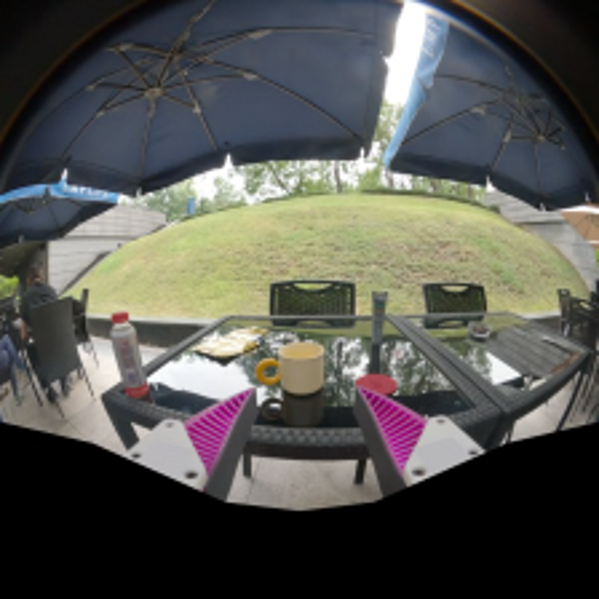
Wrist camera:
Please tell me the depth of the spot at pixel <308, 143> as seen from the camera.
1.72 m
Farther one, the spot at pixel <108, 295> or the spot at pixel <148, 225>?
The spot at pixel <148, 225>
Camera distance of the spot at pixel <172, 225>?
5.55 m
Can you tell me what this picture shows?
A gripper with pink ridged fingers faces a glass-topped outdoor table holding a cream mug with a yellow handle, a bottle with a red cap and a red disc, with large dark umbrellas overhead and a grassy slope behind.
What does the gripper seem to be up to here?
Probably reaching for the mug
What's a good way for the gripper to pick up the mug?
Grip it gently by the handle or around its sides and keep it upright in case there is something in it.
